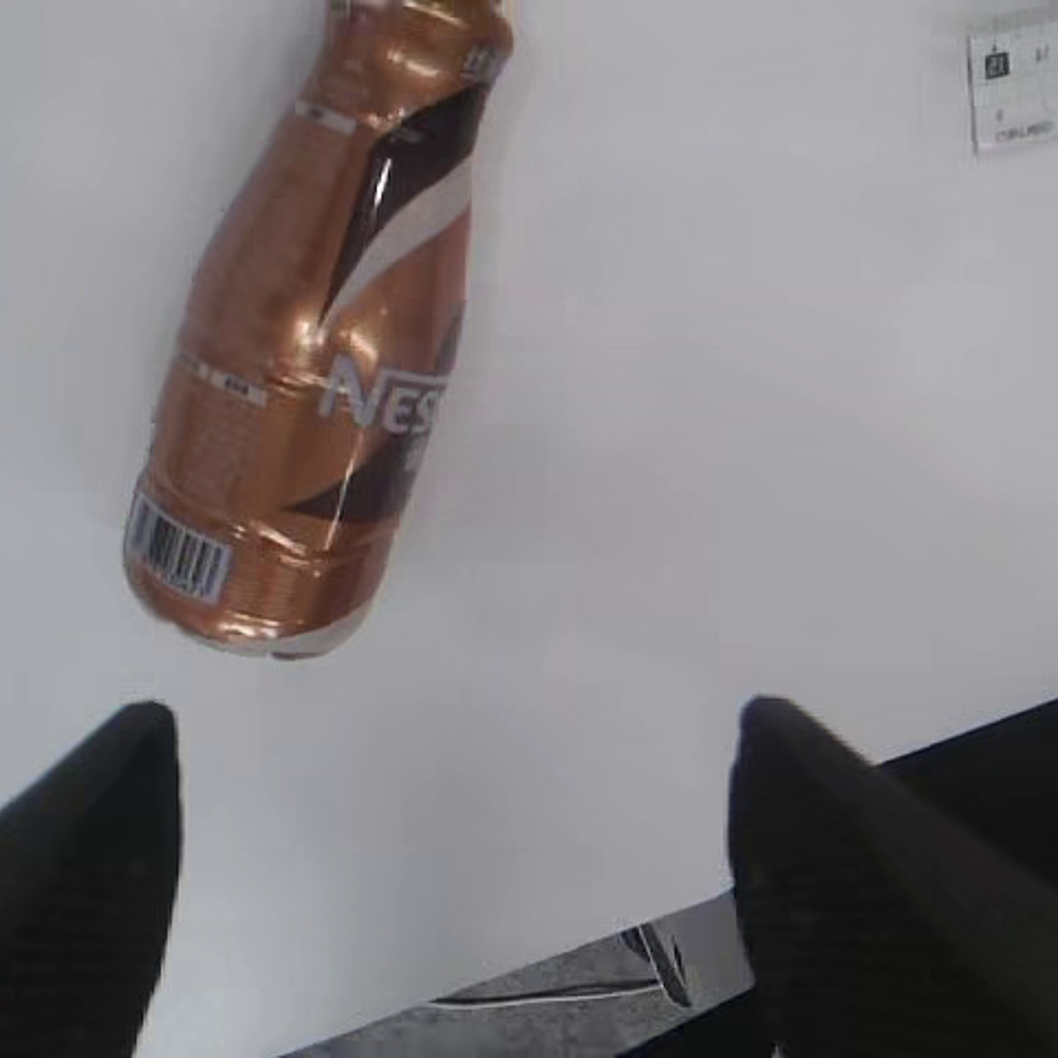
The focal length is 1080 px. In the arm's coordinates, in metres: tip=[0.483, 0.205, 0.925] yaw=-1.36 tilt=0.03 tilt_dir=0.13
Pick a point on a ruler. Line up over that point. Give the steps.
Ruler: at (1056, 71)
Going straight down, the gripper lands at: (449, 409)
Gap right in the picture ≈ 0.137 m
Gap up in the picture ≈ 0.080 m
Picture right, in the arm's axes = (cos(yaw), sin(yaw)) = (cos(-1.36), sin(-1.36)) = (0.209, -0.978)
Picture up, in the arm's axes = (-sin(yaw), cos(yaw)) = (0.978, 0.209)
Move = gap right × picture right + gap up × picture up = 0.137 × (0.209, -0.978) + 0.080 × (0.978, 0.209) = (0.107, -0.117) m
Goal = tip + move = (0.483, 0.205) + (0.107, -0.117) = (0.590, 0.088) m
Distance to move = √(0.107² + (-0.117)²) = 0.159 m
Lined up before moving (within 0.02 m)? 0.159 ≥ 0.02, so no
